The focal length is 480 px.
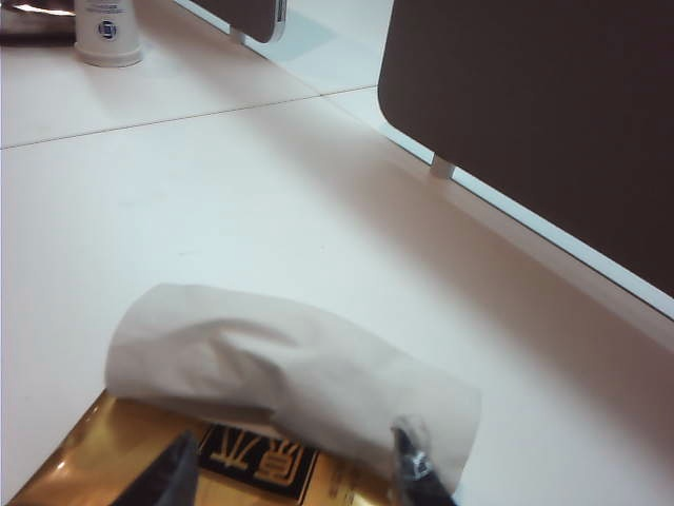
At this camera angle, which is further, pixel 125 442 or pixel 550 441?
pixel 550 441

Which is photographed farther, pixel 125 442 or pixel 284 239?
pixel 284 239

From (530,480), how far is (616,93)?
0.249 meters

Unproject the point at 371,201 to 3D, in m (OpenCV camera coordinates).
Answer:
(0.025, -0.043, 0.418)

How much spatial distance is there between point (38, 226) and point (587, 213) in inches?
15.52

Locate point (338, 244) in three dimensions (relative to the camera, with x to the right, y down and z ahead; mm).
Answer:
(-3, -6, 365)

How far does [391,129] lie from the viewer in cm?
54.3

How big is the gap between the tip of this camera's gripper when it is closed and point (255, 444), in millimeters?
75

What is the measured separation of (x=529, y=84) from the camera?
1.195 ft

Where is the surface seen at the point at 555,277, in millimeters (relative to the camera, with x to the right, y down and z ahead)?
(165, 20, 373)

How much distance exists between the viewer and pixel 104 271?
0.305 metres

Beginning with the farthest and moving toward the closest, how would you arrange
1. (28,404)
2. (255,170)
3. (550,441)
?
(255,170) → (550,441) → (28,404)

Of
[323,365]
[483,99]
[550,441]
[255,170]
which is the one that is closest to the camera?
[323,365]

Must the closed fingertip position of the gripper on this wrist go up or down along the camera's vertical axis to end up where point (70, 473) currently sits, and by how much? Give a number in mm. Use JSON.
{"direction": "down", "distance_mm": 33}

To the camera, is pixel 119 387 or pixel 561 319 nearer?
pixel 119 387

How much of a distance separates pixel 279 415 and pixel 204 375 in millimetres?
28

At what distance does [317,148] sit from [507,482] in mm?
344

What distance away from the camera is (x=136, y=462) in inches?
6.18

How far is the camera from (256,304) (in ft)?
0.547

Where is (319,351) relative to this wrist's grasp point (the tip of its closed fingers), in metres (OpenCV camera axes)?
(0.001, -0.005, 0.056)

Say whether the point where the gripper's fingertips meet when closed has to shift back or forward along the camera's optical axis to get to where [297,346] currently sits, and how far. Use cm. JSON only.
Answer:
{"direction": "forward", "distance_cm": 5.8}

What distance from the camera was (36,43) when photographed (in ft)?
1.909

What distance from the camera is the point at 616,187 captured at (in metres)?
0.340

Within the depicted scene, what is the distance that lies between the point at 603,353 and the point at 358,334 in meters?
0.230

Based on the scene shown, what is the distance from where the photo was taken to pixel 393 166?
1.565ft

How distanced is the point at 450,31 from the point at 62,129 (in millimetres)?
352

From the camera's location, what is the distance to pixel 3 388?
0.234 m
